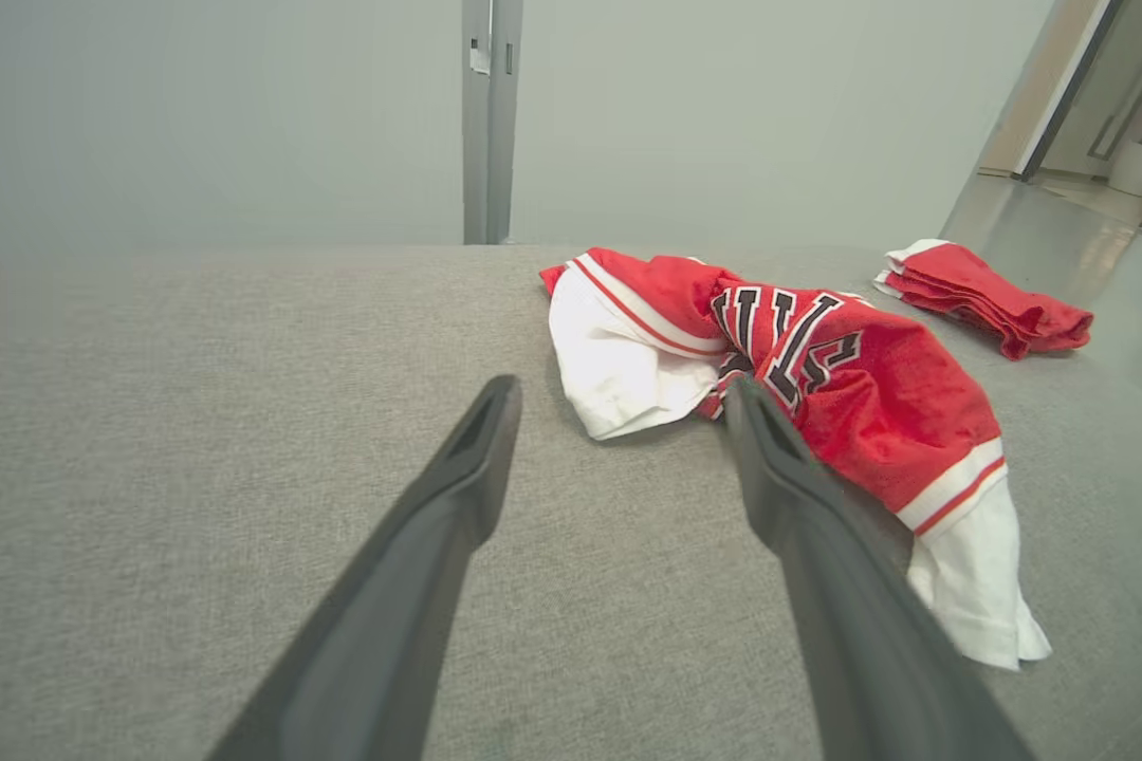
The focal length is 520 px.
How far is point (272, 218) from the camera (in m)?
0.62
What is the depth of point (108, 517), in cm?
18.6
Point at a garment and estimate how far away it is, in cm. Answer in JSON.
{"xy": [665, 326], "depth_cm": 28.1}
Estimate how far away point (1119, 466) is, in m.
0.33
